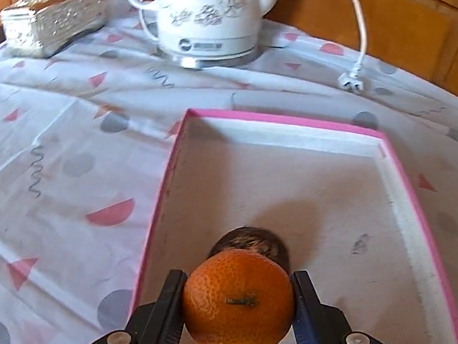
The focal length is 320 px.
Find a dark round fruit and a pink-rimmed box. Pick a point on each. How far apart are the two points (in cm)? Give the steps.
Dark round fruit: pixel (263, 241), depth ≈ 18.4 cm
Pink-rimmed box: pixel (332, 187), depth ≈ 25.9 cm
Difference across the image ≈ 7.3 cm
Depth difference = 25.9 - 18.4 = 7.5 cm
Straight-line distance = sqrt(difference across the image^2 + depth difference^2) = sqrt(7.3^2 + 7.5^2) = 10.5 cm
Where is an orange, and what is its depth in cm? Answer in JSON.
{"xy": [237, 305], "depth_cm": 9.0}
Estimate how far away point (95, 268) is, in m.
0.189
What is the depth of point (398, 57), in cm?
42.1
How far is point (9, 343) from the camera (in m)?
0.143
